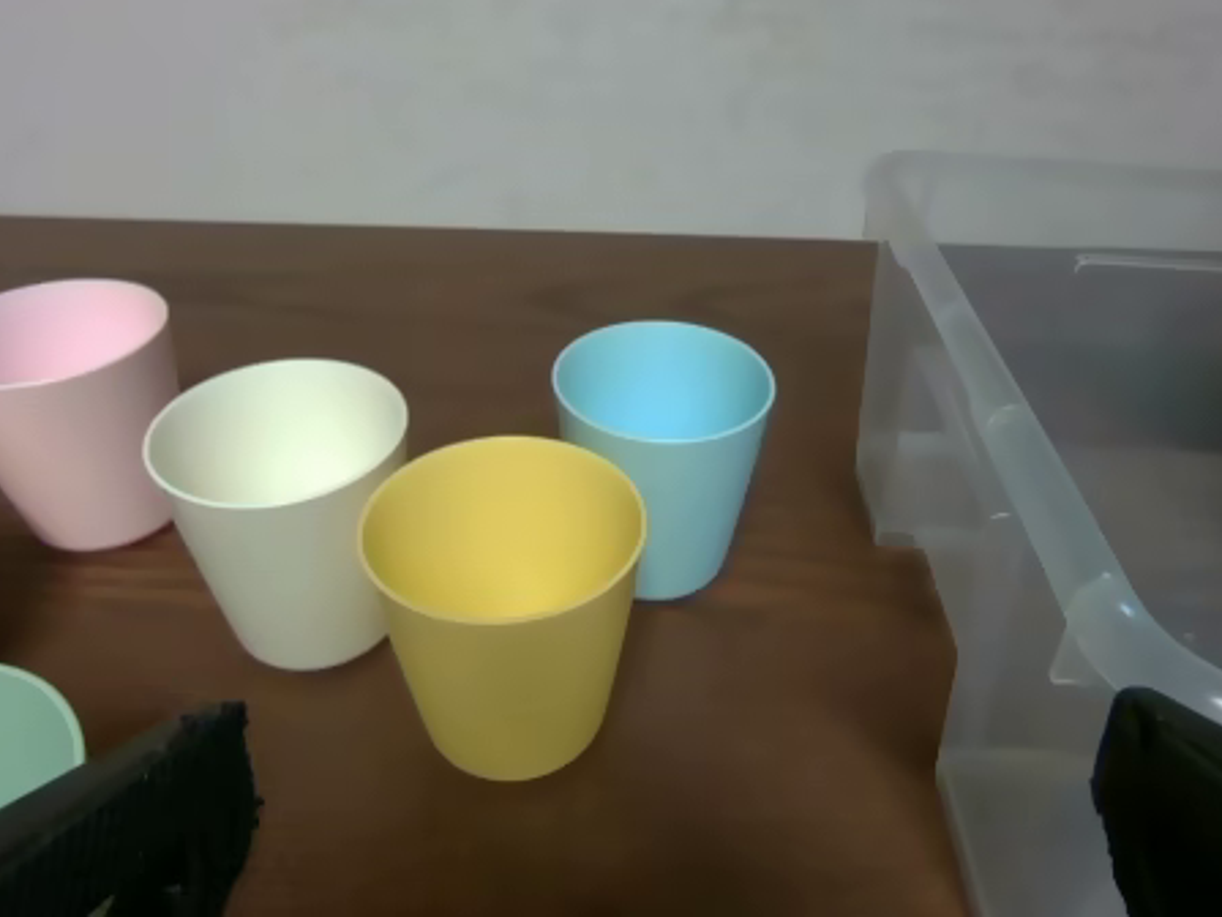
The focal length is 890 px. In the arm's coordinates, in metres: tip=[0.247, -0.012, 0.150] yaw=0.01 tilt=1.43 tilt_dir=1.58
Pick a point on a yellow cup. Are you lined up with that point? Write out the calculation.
Yellow cup: at (503, 525)
Going straight down, the gripper lands: below the image
Error right in the image ~ -0.041 m
Error up in the image ~ 0.153 m
Image right, in the arm's axes = (cos(yaw), sin(yaw)) = (cos(0.01), sin(0.01)) = (1.000, 0.010)
Image up, in the arm's axes = (-sin(yaw), cos(yaw)) = (-0.010, 1.000)
Move = error right * image right + error up * image up = -0.041 * (1.000, 0.010) + 0.153 * (-0.010, 1.000) = (-0.043, 0.153) m
Goal = tip + move = (0.247, -0.012) + (-0.043, 0.153) = (0.204, 0.141) m
Length of the move = sqrt((-0.043)**2 + 0.153**2) = 0.159 m
Lined up (within 0.02 m)? 0.159 >= 0.02, so no
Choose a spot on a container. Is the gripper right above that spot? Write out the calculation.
Container: at (1133, 317)
Going straight down, the gripper lands: below the image
Error right in the image ~ 0.207 m
Error up in the image ~ 0.279 m
Image right, in the arm's axes = (cos(yaw), sin(yaw)) = (cos(0.01), sin(0.01)) = (1.000, 0.010)
Image up, in the arm's axes = (-sin(yaw), cos(yaw)) = (-0.010, 1.000)
Move = error right * image right + error up * image up = 0.207 * (1.000, 0.010) + 0.279 * (-0.010, 1.000) = (0.204, 0.281) m
Goal = tip + move = (0.247, -0.012) + (0.204, 0.281) = (0.451, 0.269) m
Length of the move = sqrt(0.204**2 + 0.281**2) = 0.347 m
Lined up (within 0.02 m)? 0.347 >= 0.02, so no
